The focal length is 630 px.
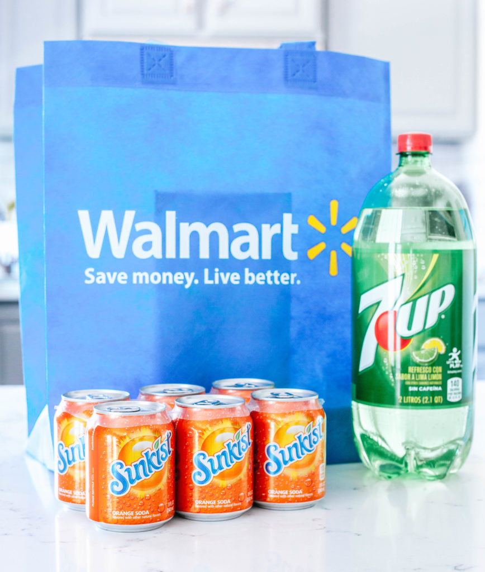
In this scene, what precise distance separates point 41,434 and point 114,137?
0.40 metres

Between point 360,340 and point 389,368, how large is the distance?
0.17 ft

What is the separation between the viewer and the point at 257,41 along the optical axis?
9.64 feet

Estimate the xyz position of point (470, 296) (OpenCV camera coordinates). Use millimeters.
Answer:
(265, 12, 738)

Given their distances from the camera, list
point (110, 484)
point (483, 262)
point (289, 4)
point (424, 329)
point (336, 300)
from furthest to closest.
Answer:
1. point (483, 262)
2. point (289, 4)
3. point (336, 300)
4. point (424, 329)
5. point (110, 484)

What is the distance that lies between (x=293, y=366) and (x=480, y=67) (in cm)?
304

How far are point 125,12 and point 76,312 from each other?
2.44 meters

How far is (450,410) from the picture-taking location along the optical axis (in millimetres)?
773

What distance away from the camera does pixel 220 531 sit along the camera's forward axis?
61 cm

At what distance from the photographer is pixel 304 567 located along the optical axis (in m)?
0.53

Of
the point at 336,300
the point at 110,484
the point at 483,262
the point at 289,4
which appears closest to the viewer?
the point at 110,484

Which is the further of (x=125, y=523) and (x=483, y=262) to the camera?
(x=483, y=262)

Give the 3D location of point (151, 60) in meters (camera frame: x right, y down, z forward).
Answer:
(-0.11, -0.28, 0.79)

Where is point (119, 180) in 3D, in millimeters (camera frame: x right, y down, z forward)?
(-154, -133, 797)

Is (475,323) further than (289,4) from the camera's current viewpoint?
No

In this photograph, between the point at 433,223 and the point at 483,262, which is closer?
the point at 433,223

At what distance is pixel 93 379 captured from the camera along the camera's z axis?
0.80 meters

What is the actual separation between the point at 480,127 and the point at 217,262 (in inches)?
109

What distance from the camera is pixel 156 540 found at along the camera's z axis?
22.9 inches

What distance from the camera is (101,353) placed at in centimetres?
80

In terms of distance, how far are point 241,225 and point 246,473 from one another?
0.33 meters

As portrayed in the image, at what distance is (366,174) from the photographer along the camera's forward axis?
34.1 inches

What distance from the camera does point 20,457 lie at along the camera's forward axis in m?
0.87
